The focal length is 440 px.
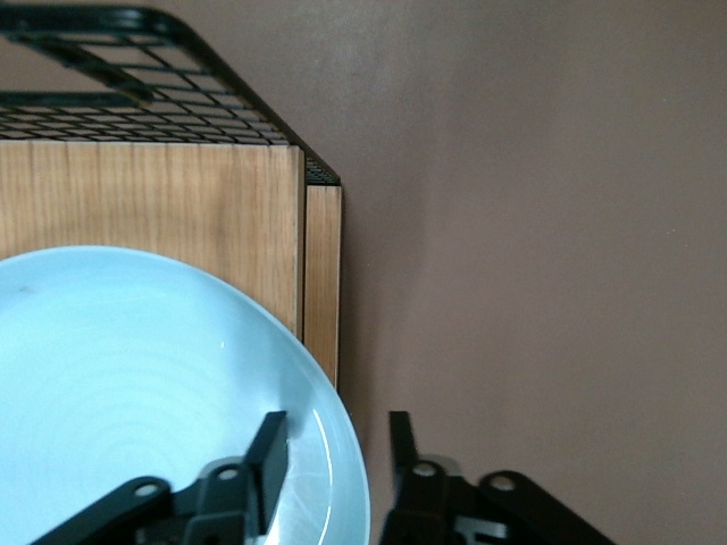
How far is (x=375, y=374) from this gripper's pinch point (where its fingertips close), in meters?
0.16

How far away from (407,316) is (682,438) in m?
0.22

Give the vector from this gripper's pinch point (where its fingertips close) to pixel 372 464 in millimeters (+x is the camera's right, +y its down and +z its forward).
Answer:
(15, 86, 171)

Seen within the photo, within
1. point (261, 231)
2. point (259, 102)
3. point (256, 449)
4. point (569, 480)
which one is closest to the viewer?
point (259, 102)

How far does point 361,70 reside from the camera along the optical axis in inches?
11.85

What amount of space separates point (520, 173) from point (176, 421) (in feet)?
0.85

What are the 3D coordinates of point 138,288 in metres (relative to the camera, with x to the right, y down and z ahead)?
(-0.079, 0.005, 0.151)

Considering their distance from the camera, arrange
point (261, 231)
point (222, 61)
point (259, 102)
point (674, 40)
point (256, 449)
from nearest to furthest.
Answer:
1. point (222, 61)
2. point (259, 102)
3. point (256, 449)
4. point (261, 231)
5. point (674, 40)

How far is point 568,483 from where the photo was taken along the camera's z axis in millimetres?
330

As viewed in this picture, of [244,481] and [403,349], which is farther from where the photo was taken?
[403,349]

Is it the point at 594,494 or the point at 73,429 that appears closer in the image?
the point at 73,429

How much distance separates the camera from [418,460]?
12.2 cm

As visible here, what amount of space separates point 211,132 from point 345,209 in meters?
0.17

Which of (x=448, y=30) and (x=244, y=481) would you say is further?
(x=448, y=30)

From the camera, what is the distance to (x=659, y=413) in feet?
1.05

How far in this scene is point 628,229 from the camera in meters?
0.31

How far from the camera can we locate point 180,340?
0.510 ft

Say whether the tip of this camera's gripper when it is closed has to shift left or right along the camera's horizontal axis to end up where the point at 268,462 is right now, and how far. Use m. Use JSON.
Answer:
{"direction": "left", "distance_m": 0.018}

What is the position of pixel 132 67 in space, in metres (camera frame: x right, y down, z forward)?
(-0.045, -0.039, 0.083)

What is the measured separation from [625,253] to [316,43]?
0.856 ft

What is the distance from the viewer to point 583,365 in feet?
1.05

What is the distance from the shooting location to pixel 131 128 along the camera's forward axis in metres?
0.14

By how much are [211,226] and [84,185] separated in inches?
1.86

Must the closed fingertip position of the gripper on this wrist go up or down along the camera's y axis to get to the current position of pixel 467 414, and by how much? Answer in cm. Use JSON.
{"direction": "down", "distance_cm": 4.5}

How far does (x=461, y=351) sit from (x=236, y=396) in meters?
0.20

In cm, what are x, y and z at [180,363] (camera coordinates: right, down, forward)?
(-6.7, 3.2, 15.7)

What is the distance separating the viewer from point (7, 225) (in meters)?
0.15
